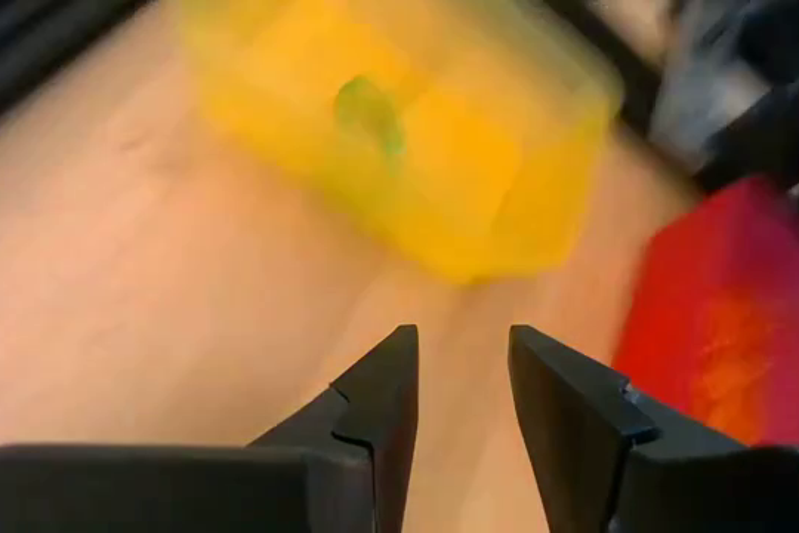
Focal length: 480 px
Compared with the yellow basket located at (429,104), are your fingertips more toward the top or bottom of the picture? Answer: Bottom.
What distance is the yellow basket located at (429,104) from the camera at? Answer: 28 centimetres.
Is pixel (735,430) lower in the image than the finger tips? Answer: Yes.
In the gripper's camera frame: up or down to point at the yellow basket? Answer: Up.
